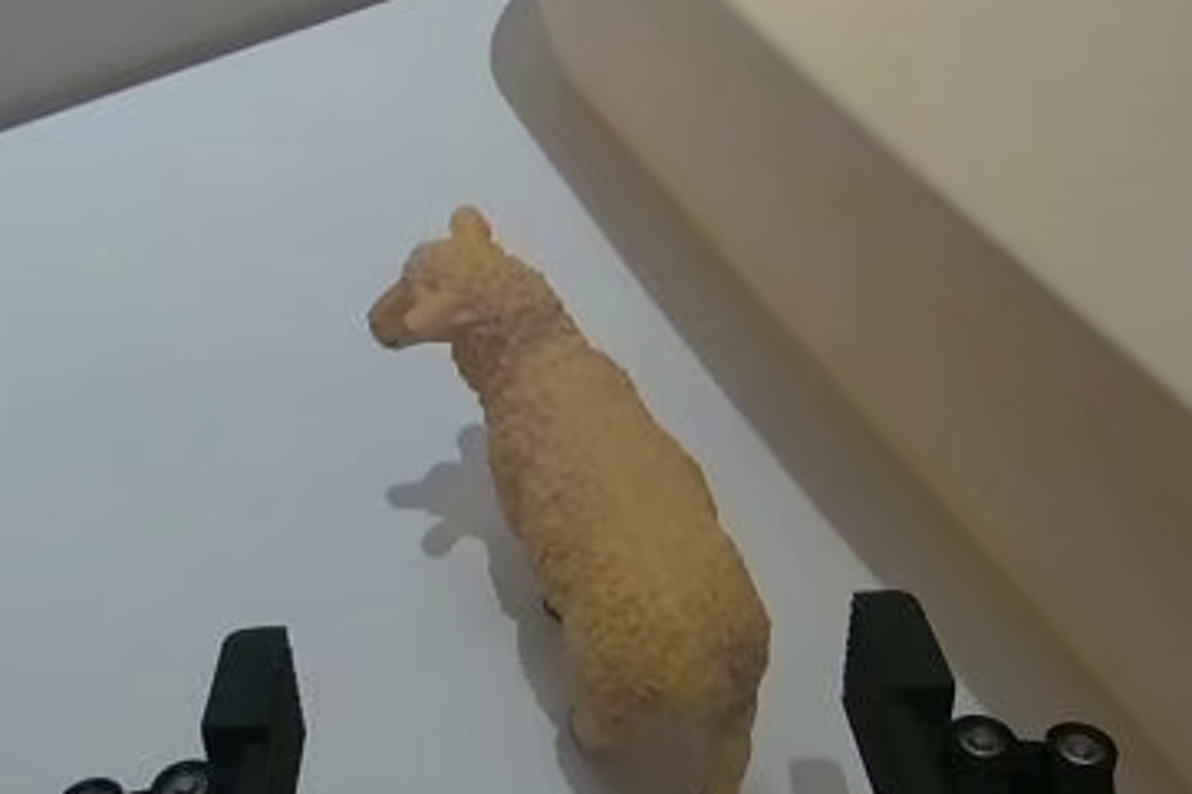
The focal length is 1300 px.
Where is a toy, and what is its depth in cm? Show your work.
Location: (610, 509)
Edges: (531, 554), (699, 470)
Size in the image = sqrt((699 - 531)^2 + (554 - 470)^2) = 188 px
Actual size ≈ 2.7 cm
Depth = focal length * actual size / size in the image = 1300 * 2.7 / 188 = 18.7 cm
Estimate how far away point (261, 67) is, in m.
0.348
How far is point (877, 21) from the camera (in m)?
0.322
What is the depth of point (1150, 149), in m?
0.281
